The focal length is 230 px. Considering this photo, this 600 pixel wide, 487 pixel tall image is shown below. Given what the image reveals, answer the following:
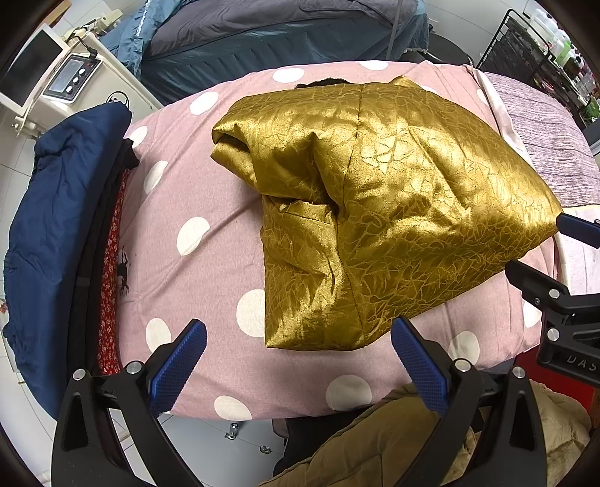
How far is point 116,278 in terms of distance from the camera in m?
0.416

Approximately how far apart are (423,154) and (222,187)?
0.350m

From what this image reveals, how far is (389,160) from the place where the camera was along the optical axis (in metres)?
0.165

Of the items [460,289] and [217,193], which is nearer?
[460,289]

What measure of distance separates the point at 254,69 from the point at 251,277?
3.610 feet

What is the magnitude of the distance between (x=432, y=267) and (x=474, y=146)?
0.140 meters

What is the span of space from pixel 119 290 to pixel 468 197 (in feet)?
2.109

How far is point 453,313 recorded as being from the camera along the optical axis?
0.337 meters

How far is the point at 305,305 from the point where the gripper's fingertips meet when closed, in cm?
11.6

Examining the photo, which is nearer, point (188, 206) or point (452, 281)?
point (452, 281)

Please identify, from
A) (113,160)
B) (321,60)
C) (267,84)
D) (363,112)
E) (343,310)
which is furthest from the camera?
(321,60)

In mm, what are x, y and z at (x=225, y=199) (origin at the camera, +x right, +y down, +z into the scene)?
(-135, -100, 402)

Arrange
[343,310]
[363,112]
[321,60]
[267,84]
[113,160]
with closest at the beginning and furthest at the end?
[363,112]
[343,310]
[113,160]
[267,84]
[321,60]

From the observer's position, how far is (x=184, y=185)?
1.376 feet

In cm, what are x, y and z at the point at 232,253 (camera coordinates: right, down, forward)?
(-11.6, 0.0, 39.1)

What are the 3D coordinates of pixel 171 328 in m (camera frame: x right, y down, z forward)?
(-0.250, 0.147, 0.386)

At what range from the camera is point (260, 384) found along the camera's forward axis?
14.00 inches

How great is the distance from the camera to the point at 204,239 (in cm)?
40.0

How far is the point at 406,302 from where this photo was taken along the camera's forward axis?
0.790 ft

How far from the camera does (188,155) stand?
0.426 m

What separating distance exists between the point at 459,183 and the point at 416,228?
0.064 m

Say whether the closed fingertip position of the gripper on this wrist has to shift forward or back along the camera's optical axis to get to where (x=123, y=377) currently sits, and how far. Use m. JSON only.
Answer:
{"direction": "back", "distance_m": 0.073}

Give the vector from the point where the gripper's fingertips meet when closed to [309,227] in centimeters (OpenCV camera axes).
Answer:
(1.0, -5.9, 8.5)

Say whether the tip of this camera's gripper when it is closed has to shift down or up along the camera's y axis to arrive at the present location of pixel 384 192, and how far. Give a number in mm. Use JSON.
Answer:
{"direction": "up", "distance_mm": 84}

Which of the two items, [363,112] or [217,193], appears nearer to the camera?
[363,112]

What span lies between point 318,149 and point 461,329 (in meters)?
0.395

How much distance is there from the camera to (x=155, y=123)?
46.1 cm
